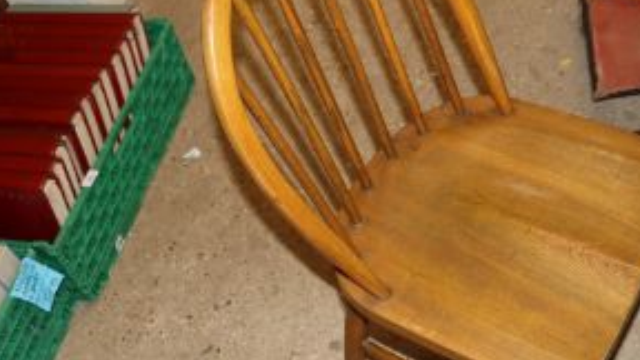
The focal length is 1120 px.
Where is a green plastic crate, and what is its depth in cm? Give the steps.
Pixel: (123, 167)
Endpoints: (72, 281), (178, 41)
Apparent size = sqrt((178 - 72)**2 + (281 - 41)**2) = 262 px
Actual size ~ 39.3 cm
Distance from the camera = focal length * actual size / apparent size = 1120 * 39.3 / 262 = 168.0 cm
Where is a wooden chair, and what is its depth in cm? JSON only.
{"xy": [434, 185], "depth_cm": 125.1}
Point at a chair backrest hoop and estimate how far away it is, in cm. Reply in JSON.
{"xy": [225, 38], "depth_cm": 98.5}
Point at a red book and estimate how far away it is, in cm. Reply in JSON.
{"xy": [18, 116], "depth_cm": 154.9}
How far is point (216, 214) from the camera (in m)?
1.719
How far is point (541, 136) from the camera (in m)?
1.266
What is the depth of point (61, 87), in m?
1.578
